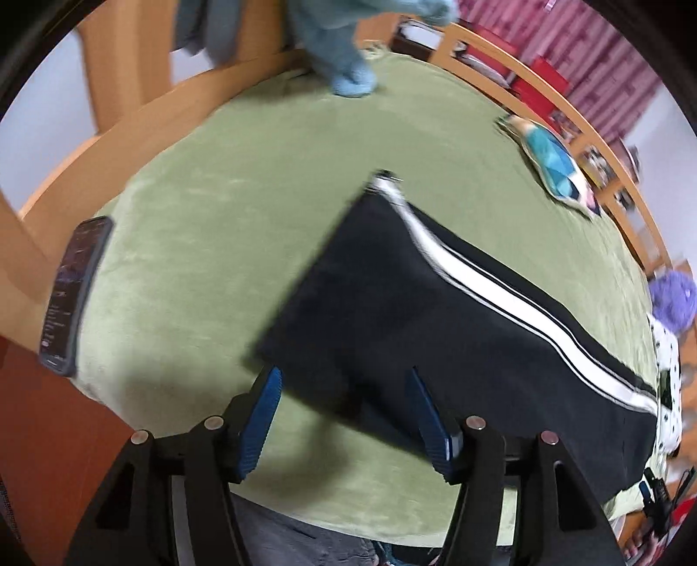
Looking at this photo, what's the depth of point (472, 200)?
Answer:
About 33.4 cm.
Which is farther out, point (433, 231) or point (396, 527)?
Answer:
Point (433, 231).
Please tell me the depth of point (524, 229) as seen from the camera.
Answer:
About 36.1 cm.
How far away does point (165, 300) sit from the point where this was shot?
Answer:
About 16.5 cm.
I need to know which of point (533, 379) and point (150, 363) is farther from the camera.
Answer:
Point (533, 379).
Point (150, 363) is how far from point (396, 527)?
Answer:
About 21.3 cm.
I'm wondering how far point (433, 231) is from point (533, 379).
Answer:
About 19.2 cm.
